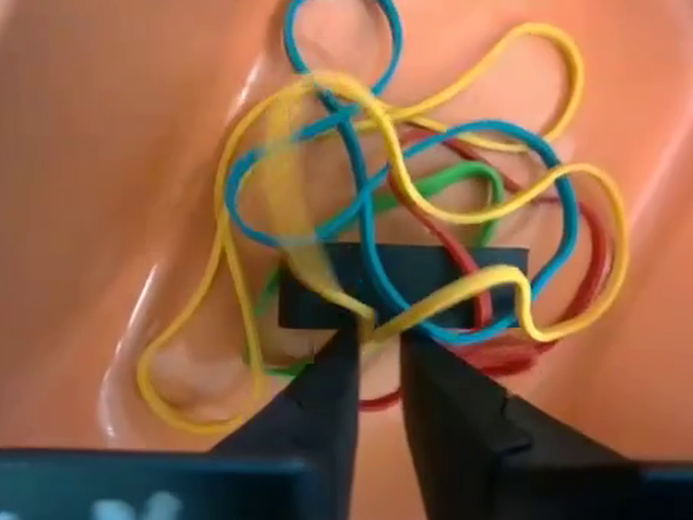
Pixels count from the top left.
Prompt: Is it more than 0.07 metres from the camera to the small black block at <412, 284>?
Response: Yes

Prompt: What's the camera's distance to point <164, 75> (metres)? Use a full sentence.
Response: Point <164, 75> lies at roughly 0.107 metres from the camera.

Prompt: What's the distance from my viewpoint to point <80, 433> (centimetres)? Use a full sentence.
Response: From where the picture was taken, point <80, 433> is about 11.9 centimetres away.

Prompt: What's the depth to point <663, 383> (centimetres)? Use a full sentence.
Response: Point <663, 383> sits 12.4 centimetres from the camera.

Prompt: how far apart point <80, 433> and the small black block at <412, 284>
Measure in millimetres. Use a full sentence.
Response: Between point <80, 433> and the small black block at <412, 284>, the distance is 92 millimetres.

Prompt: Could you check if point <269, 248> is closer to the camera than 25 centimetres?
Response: Yes

